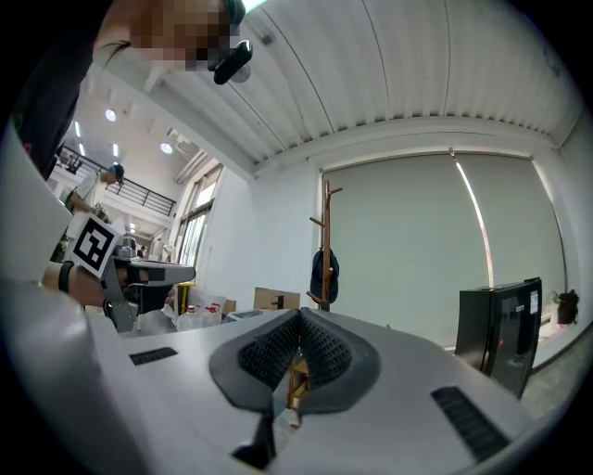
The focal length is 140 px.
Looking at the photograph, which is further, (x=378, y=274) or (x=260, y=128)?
(x=260, y=128)

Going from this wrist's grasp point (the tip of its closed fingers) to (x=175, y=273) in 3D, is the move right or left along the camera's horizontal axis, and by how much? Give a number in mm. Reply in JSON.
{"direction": "left", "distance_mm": 191}

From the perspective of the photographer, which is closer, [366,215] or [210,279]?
[366,215]

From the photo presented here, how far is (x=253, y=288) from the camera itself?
170.9cm

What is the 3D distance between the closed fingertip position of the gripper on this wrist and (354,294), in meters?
1.429

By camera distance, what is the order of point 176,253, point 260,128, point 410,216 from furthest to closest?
point 176,253
point 260,128
point 410,216

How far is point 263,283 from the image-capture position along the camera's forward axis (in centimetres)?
165.0

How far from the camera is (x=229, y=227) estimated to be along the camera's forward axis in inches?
93.19

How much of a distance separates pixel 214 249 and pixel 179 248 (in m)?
3.550

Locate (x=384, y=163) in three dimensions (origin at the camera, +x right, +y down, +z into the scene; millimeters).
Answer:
(1111, -964, 1508)

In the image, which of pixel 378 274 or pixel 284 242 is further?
pixel 284 242

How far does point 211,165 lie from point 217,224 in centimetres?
403.1

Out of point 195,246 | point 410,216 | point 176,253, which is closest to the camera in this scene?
point 410,216

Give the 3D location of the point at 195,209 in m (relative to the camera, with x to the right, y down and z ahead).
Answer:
(-3.737, -1.079, 4.396)

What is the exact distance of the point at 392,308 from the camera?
1084mm

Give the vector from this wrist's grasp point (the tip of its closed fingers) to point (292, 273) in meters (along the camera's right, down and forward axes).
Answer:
(-0.060, 0.324, 1.398)

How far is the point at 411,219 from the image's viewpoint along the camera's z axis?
3.949ft

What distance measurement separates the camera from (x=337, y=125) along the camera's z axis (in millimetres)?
1562

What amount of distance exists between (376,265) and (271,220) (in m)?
1.407

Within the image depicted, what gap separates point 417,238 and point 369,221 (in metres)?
0.531

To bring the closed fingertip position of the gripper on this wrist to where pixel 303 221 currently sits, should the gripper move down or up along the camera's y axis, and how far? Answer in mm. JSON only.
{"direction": "up", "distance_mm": 258}

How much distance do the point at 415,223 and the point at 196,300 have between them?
3294mm

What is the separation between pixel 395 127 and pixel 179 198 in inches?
328.44

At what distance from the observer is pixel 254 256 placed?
1857 mm

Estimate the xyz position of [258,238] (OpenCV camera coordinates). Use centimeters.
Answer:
(-56.5, 0.2, 191.4)

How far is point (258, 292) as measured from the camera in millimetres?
1632

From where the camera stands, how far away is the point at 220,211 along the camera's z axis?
2.710 meters
